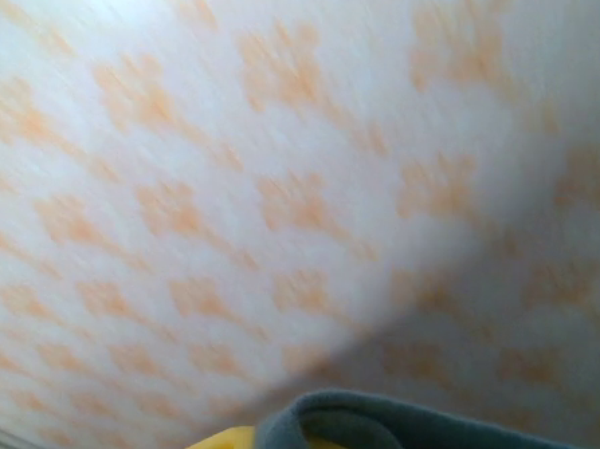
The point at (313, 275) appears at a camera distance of 40 centimeters.
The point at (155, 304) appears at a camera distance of 46 centimeters.
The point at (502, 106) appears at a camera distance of 29 centimeters.
